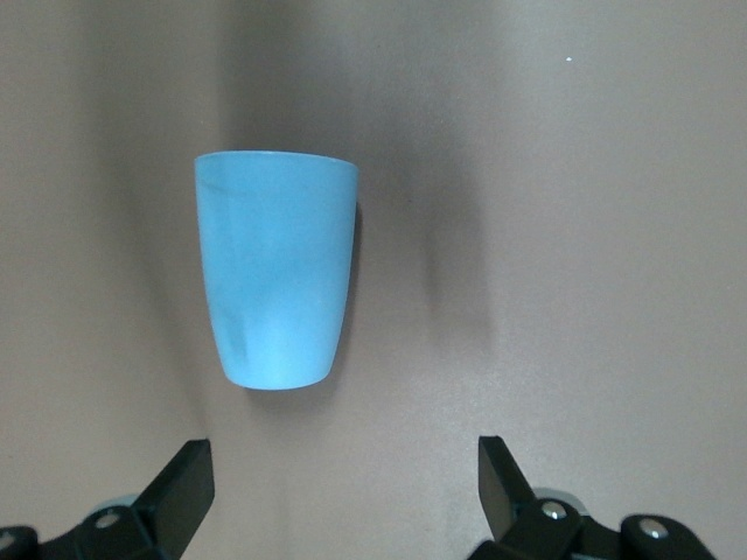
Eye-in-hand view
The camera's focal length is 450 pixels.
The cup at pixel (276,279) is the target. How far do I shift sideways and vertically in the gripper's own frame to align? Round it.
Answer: Left: 0.03 m; up: 0.06 m.
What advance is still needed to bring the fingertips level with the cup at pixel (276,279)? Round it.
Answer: ~0.04 m.
